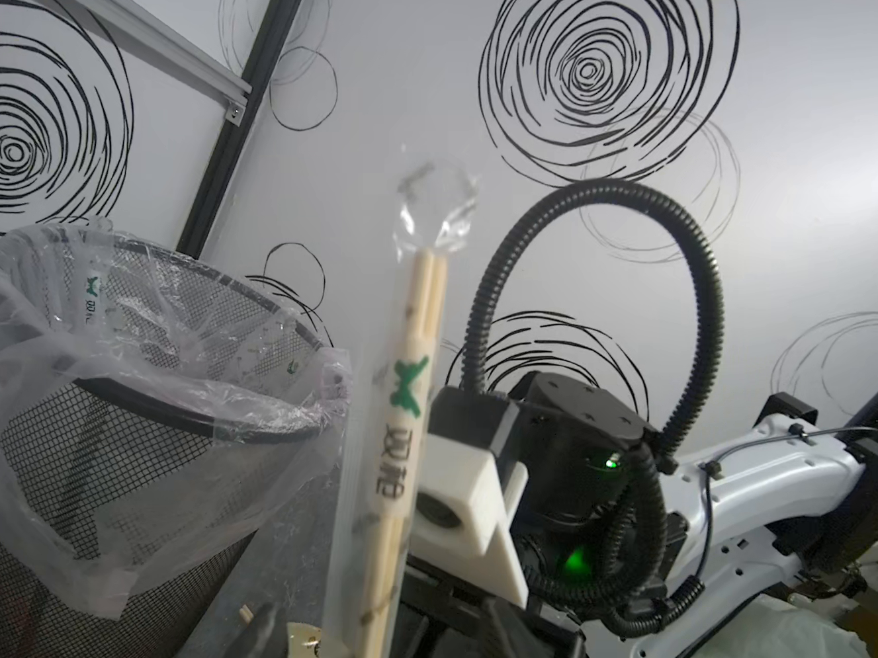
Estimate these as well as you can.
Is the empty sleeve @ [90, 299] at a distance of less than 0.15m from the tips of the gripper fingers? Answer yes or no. no
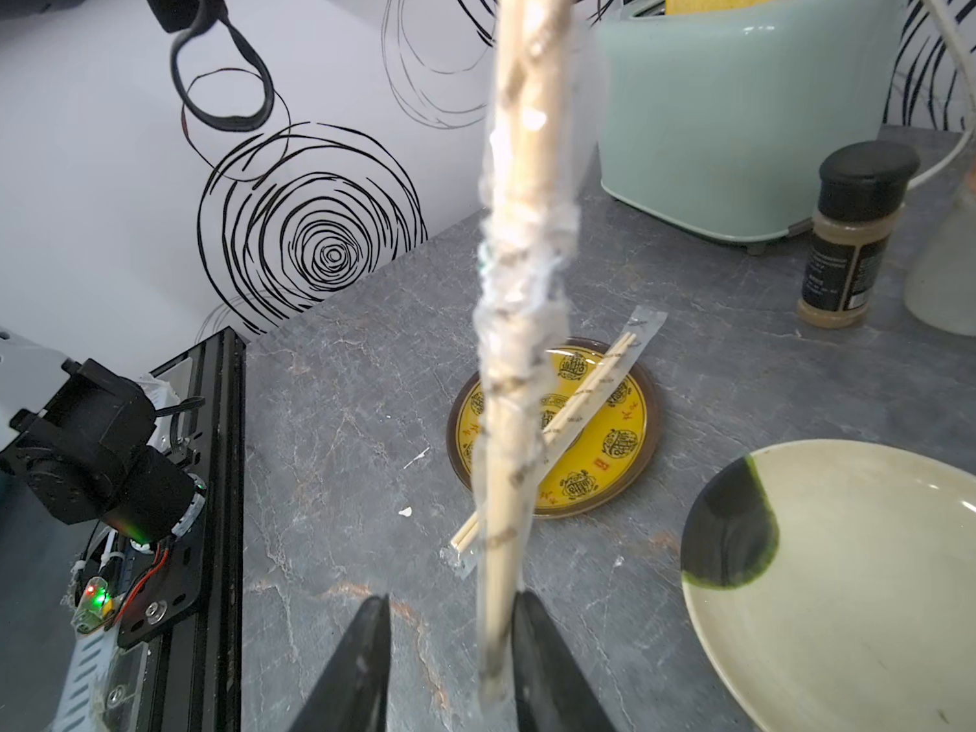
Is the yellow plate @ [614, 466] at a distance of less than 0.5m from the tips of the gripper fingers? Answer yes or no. yes
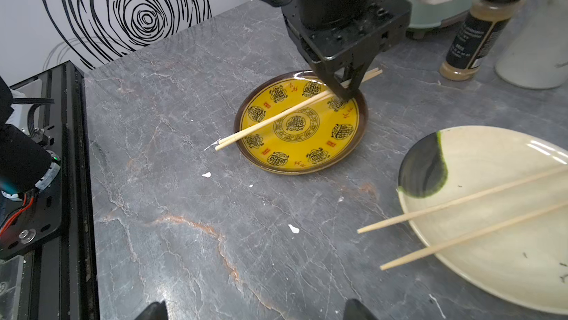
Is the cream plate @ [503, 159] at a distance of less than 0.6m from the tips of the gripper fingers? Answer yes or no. yes
